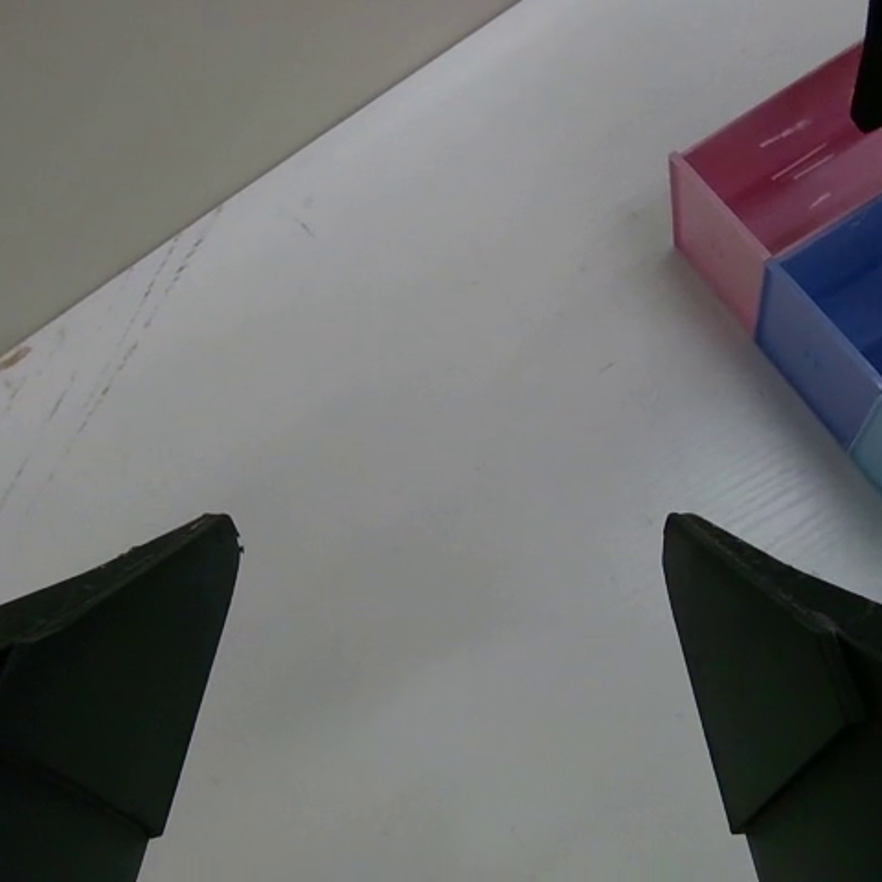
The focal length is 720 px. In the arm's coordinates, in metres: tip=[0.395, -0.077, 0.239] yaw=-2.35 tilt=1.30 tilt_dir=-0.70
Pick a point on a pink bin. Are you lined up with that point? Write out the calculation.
Pink bin: pixel (791, 166)
Spot straight below the gripper: (591, 655)
Gap right in the picture ≈ 0.131 m
Gap up in the picture ≈ 0.250 m
Picture right, in the arm's axes = (cos(yaw), sin(yaw)) = (cos(-2.35), sin(-2.35)) = (-0.703, -0.711)
Picture up, in the arm's axes = (-sin(yaw), cos(yaw)) = (0.711, -0.703)
Move = gap right * picture right + gap up * picture up = 0.131 * (-0.703, -0.711) + 0.250 * (0.711, -0.703) = (0.086, -0.269) m
Target = tip + move = (0.395, -0.077) + (0.086, -0.269) = (0.481, -0.346) m
Length of the move = sqrt(0.086^2 + (-0.269)^2) = 0.282 m
Lined up (within 0.02 m)? 0.282 >= 0.02, so no
